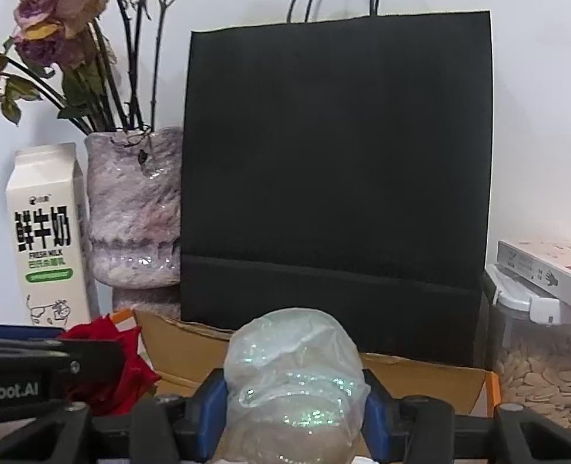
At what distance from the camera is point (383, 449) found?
90mm

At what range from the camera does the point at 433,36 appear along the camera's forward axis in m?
0.271

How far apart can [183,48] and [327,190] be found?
27.6 cm

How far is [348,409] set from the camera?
11.0cm

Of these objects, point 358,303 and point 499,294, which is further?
point 358,303

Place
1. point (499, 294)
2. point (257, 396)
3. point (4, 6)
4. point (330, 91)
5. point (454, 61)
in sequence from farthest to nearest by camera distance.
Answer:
point (4, 6) > point (330, 91) > point (499, 294) > point (454, 61) > point (257, 396)

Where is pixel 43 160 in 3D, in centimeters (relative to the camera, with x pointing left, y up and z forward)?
(24.5, 7.7, 39.0)

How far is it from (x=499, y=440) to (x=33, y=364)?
121 millimetres

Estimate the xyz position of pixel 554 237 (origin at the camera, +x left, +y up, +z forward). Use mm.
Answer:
(-263, 0, 369)

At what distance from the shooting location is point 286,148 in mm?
333

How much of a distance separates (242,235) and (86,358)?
0.692 feet

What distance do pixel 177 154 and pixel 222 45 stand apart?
10.5 centimetres

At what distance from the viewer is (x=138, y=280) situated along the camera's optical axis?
0.382m

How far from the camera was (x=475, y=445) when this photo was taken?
0.271 feet

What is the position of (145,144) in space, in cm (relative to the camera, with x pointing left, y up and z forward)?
(12.3, 7.9, 36.6)

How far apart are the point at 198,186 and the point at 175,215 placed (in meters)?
0.042

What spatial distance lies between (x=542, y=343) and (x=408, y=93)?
0.210 meters

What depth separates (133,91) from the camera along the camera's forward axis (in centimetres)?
34.8

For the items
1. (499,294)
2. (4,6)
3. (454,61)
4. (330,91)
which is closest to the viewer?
(454,61)

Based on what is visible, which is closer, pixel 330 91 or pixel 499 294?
pixel 499 294

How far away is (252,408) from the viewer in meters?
0.111

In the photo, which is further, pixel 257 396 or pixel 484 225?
pixel 484 225

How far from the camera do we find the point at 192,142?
361 millimetres
